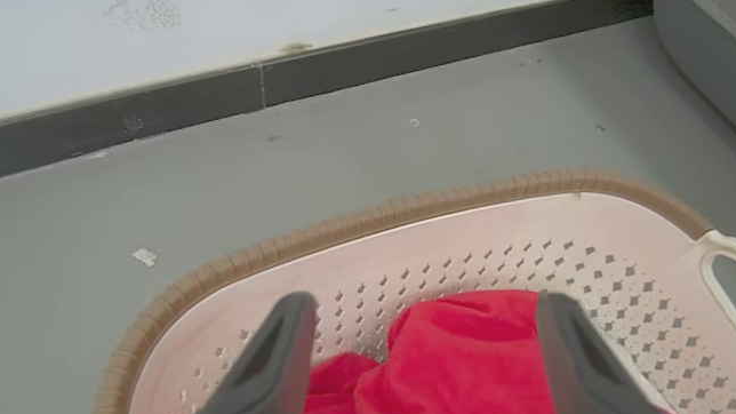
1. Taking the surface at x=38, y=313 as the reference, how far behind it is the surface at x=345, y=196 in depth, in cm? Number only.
7
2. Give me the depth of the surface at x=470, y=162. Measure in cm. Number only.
49
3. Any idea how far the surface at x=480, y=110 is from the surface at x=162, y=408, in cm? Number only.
39
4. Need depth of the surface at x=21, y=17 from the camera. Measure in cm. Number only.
38
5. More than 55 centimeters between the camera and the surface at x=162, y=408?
no
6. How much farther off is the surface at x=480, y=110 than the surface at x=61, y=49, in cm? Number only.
13
